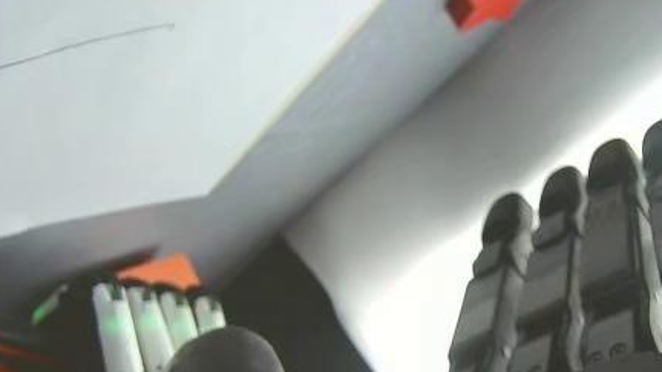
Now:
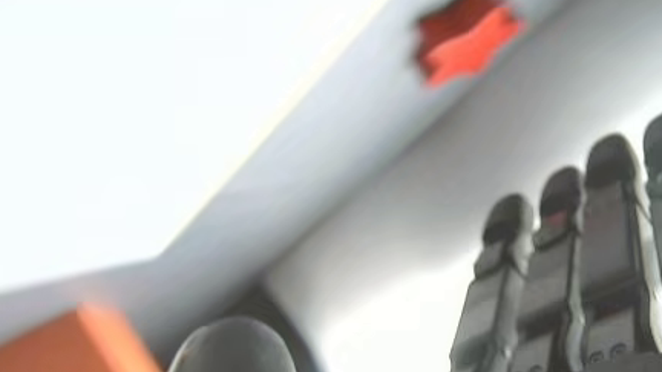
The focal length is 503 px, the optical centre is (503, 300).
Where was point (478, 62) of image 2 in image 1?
[509, 6]
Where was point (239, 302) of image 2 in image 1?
[261, 256]
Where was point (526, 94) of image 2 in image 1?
[547, 43]
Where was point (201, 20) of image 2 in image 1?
out of view
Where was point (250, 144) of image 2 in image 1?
[300, 82]
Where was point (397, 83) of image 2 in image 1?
[433, 26]
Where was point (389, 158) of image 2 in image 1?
[412, 110]
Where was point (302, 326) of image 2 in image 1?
[324, 281]
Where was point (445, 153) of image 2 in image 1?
[466, 104]
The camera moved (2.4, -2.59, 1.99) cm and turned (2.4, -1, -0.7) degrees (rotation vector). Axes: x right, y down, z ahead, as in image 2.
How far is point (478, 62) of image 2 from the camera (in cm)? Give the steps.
In image 1: (509, 6)
Lens distortion: small
Without the rotation = (509, 6) rotated by (-2.4, 1, 0.7) degrees = (521, 34)
Disparity in x = 521 - 478 = 43 px
Pixels from centre = 521 - 503 = 18 px
Depth = (focal length * move right - pixels from centre * move ahead) / disparity = (503 * 2.4 - 18 * 1.99) / 43 = (1207.2 - 35.82) / 43 = 1171.38 / 43 = 27.2 cm
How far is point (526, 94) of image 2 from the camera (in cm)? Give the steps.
In image 1: (547, 43)
Lens distortion: small
Without the rotation = (547, 43) rotated by (-2.4, 1, 0.7) degrees = (558, 69)
Disparity in x = 558 - 526 = 32 px
Pixels from centre = 558 - 503 = 55 px
Depth = (focal length * move right - pixels from centre * move ahead) / disparity = (503 * 2.4 - 55 * 1.99) / 32 = (1207.2 - 109.45) / 32 = 1097.75 / 32 = 34.3 cm
